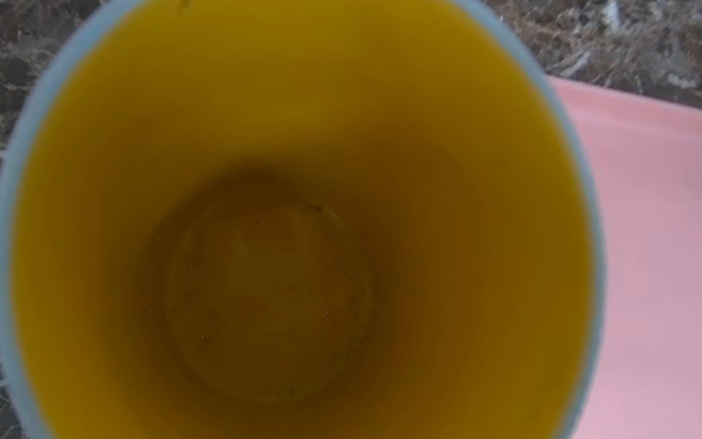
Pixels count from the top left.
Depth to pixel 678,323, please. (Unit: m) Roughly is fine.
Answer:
0.23 metres.
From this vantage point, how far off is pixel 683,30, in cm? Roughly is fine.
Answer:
26 centimetres.
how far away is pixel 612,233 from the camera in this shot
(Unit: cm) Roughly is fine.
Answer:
23 centimetres.
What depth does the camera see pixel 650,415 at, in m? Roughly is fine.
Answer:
0.22 metres.
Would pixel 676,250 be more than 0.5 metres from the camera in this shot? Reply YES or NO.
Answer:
NO.
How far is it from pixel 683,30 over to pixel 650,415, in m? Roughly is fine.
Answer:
0.18 metres.
